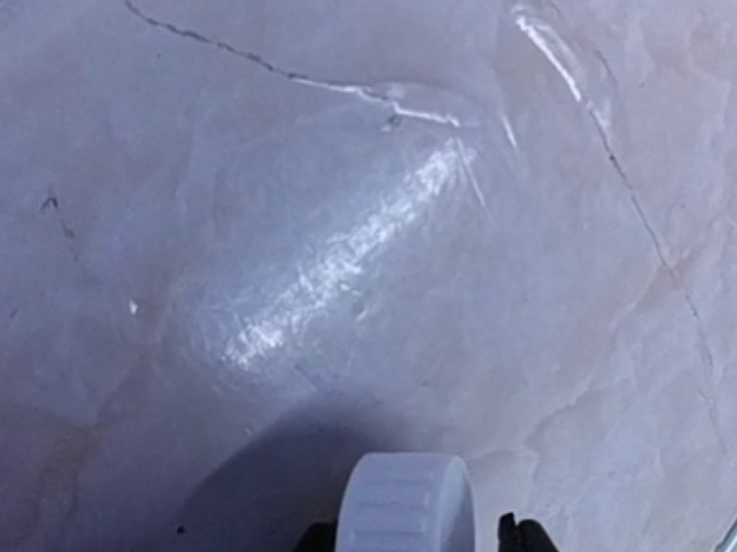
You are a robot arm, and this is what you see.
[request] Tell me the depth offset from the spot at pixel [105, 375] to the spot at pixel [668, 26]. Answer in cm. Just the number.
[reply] 3.7
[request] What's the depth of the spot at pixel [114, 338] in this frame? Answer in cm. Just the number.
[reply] 8.1
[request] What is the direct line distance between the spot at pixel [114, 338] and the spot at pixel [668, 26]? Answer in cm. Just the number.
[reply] 11.2
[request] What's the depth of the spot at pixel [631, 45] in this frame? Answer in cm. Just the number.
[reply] 11.4
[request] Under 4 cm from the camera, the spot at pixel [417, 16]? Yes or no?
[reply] no
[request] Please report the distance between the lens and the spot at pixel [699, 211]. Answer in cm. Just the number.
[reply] 13.0
